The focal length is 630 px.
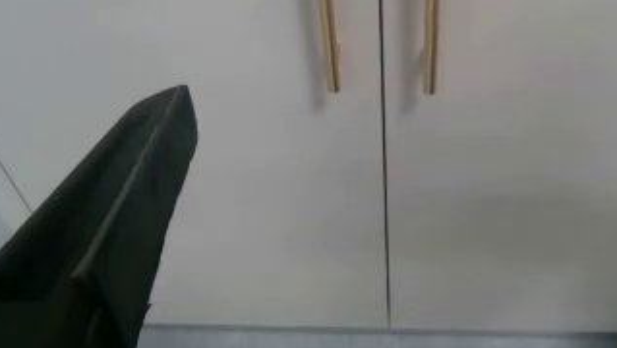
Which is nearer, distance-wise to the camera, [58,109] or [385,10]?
[385,10]

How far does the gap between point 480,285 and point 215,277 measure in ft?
1.09

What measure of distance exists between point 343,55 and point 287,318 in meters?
0.45

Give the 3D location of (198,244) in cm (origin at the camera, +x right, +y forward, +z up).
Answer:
(-12.5, 76.7, -8.1)

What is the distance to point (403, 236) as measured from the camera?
0.72 meters

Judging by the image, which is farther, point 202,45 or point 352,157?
point 352,157

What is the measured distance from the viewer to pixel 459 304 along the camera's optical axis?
0.82 m

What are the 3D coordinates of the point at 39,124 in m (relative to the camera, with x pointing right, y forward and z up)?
(-0.257, 0.644, 0.049)

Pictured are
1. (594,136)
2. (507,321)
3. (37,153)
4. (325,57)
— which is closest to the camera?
(325,57)

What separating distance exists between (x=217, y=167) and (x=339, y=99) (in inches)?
6.28

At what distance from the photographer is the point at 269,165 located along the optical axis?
25.69 inches

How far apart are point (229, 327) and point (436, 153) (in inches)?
21.23

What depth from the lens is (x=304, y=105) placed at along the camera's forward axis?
586 millimetres

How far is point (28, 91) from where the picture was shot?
61.3cm

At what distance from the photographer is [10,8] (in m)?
0.54

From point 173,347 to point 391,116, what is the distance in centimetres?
60.2

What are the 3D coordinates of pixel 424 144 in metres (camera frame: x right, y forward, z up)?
(0.115, 0.605, 0.030)

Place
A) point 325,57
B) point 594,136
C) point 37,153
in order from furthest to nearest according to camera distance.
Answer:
point 37,153 > point 594,136 > point 325,57

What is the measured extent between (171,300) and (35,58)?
398mm

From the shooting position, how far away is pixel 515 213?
67.0cm

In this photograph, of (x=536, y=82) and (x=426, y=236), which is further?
(x=426, y=236)

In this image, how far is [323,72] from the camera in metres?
0.55

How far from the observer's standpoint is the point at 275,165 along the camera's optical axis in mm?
652
